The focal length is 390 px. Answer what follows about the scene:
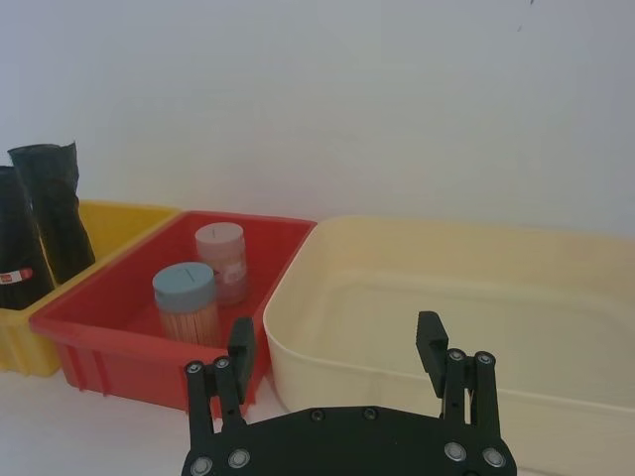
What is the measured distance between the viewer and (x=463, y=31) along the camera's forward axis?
14.22 inches

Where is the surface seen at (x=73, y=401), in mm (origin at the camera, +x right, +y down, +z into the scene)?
(-192, 130, 309)

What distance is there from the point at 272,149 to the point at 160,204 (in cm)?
20.4

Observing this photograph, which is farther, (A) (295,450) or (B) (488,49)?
(B) (488,49)

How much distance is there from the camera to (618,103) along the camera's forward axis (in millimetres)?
350

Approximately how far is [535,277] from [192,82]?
0.442m

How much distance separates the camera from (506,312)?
37.2 centimetres

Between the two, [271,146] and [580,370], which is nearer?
[580,370]

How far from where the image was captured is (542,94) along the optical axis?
366 millimetres

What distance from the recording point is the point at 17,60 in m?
0.529

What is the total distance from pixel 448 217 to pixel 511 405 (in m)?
0.276

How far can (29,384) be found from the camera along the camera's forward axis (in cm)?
32.7

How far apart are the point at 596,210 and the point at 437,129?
0.607 ft

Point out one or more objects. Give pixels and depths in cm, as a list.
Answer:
- cream tub [446,233]: 40.9 cm

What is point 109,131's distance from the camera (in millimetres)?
544

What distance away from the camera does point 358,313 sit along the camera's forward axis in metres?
0.392

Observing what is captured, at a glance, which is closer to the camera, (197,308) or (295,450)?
(295,450)

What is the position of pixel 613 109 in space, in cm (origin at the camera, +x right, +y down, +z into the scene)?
(27.3, -11.8, 35.3)
